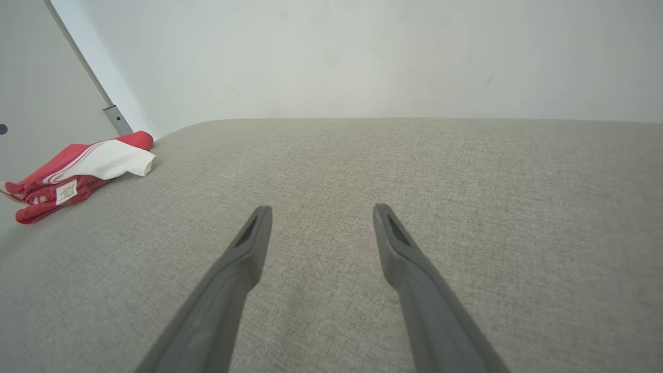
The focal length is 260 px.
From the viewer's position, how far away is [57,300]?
0.579ft

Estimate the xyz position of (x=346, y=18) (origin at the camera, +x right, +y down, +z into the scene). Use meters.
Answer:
(0.025, -0.336, 0.441)

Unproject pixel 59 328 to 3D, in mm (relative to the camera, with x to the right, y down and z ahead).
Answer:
(-184, 83, 156)

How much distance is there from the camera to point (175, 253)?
7.06 inches

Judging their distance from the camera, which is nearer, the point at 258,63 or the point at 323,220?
the point at 323,220

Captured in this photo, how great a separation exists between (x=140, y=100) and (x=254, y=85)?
2.015ft

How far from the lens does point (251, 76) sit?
24.15 inches

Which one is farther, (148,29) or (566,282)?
(148,29)

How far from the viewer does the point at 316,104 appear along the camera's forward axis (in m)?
0.572

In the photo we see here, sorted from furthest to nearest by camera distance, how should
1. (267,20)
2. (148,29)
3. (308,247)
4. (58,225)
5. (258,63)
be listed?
1. (148,29)
2. (258,63)
3. (267,20)
4. (58,225)
5. (308,247)

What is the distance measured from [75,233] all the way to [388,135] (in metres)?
0.336

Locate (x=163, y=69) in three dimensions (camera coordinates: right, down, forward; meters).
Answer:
(-0.522, -0.422, 0.755)

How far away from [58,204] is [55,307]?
0.212 meters

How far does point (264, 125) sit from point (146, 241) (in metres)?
0.249

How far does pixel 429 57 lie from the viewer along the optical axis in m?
0.415

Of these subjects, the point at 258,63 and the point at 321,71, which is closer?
the point at 321,71

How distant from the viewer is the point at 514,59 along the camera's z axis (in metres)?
0.363

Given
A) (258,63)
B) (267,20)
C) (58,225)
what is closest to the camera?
(58,225)

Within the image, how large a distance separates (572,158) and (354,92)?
1.357 ft

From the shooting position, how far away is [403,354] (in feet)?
0.331

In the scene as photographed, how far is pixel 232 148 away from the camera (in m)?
0.319

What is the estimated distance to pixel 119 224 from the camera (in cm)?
23.1

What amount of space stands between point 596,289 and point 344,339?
0.368 ft
